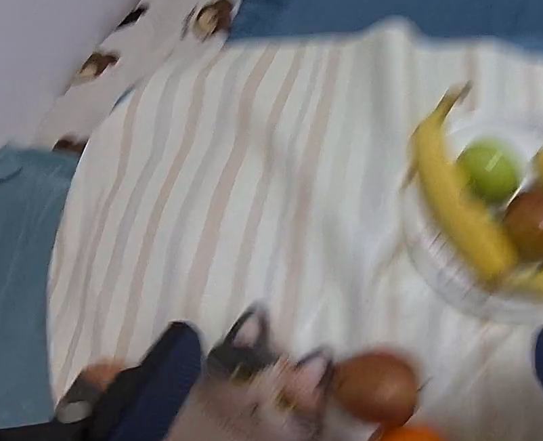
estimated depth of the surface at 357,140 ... 38 centimeters
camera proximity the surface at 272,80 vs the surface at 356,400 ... the surface at 356,400
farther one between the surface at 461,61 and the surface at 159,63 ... the surface at 159,63
